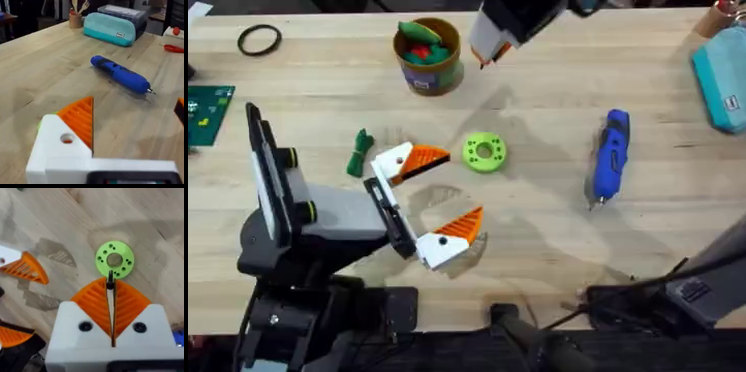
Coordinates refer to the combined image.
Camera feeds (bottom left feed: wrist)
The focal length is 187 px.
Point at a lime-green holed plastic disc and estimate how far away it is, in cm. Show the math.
Pixel: (114, 259)
Opposite edges: (95, 256), (134, 262)
Span in the image = √((134 − 95)² + (262 − 256)²) = 39 px
Actual span ≈ 8.9 cm
Depth = focal length × actual span ÷ span in the image = 187 × 8.9 ÷ 39 = 42.7 cm
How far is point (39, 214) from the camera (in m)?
0.42
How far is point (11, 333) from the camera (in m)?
0.31
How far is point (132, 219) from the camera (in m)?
0.42
